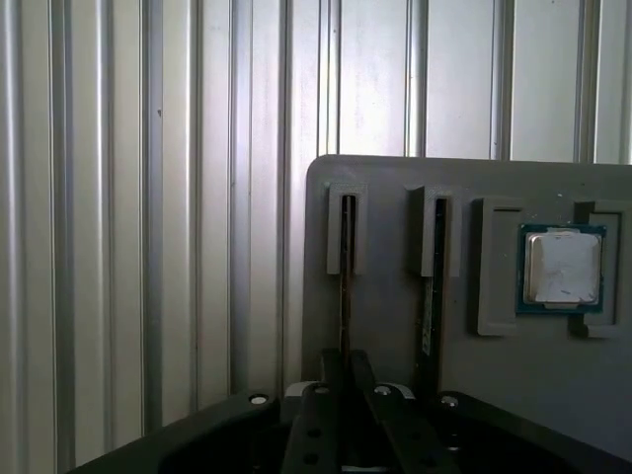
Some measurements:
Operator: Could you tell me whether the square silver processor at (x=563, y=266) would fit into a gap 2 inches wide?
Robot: yes
